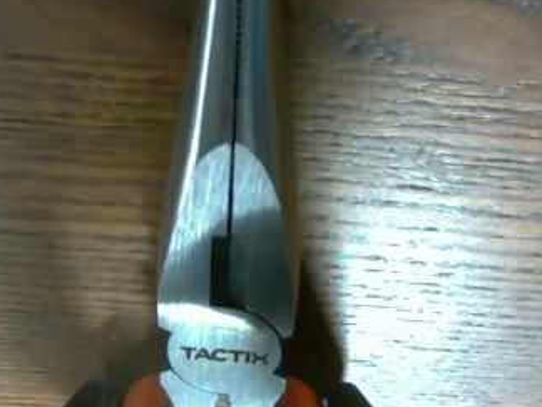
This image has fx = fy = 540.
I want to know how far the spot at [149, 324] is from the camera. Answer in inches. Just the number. 3.5
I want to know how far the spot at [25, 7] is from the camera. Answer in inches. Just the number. 2.5
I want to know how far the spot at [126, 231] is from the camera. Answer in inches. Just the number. 3.2
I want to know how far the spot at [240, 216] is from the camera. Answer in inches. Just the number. 2.8
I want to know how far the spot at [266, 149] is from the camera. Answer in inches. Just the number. 2.7
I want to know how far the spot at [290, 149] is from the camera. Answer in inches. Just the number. 2.9
